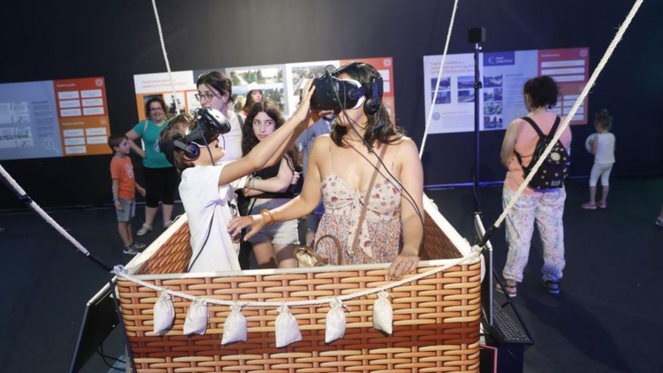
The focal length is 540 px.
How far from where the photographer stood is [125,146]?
4.84 metres

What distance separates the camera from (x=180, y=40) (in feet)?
22.1

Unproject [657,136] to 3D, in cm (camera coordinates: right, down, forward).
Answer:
(419, -64, 705)

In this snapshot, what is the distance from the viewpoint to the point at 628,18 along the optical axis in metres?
1.15

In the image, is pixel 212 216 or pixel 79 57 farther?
pixel 79 57

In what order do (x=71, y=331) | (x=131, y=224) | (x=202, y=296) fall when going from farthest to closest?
(x=131, y=224), (x=71, y=331), (x=202, y=296)

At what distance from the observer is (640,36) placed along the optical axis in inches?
268

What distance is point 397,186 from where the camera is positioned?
1.79m

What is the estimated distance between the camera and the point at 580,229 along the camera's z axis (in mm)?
5021

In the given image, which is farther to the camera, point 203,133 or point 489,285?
point 203,133

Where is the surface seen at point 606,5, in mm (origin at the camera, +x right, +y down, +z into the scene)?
(3359, -2219, 6699)

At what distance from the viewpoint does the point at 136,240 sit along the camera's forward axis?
5348mm

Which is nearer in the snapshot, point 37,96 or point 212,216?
point 212,216

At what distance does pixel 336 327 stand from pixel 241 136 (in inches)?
78.6

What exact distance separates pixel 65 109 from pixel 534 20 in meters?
6.04

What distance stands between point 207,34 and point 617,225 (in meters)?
5.05

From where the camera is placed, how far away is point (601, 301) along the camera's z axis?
3486 millimetres

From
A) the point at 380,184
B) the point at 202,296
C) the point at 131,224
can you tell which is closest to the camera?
the point at 202,296

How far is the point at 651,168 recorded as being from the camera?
7138 millimetres

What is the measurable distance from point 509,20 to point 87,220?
569cm

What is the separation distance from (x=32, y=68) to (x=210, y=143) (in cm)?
615

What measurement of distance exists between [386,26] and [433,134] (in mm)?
1483

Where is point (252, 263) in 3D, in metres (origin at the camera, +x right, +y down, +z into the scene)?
(-0.63, 0.62, 4.33)
